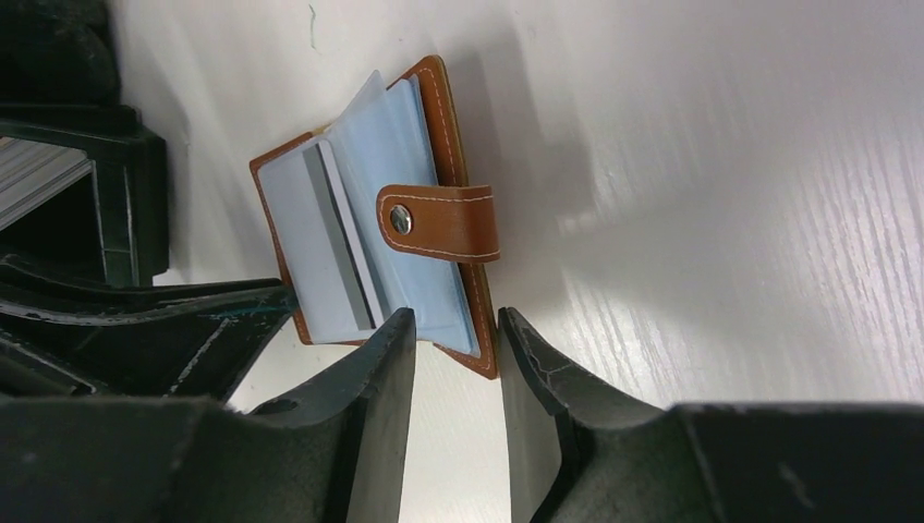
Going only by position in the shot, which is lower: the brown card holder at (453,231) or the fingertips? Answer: The fingertips
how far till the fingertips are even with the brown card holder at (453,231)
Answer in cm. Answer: About 1.4 centimetres
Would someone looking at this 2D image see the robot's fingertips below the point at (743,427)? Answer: No
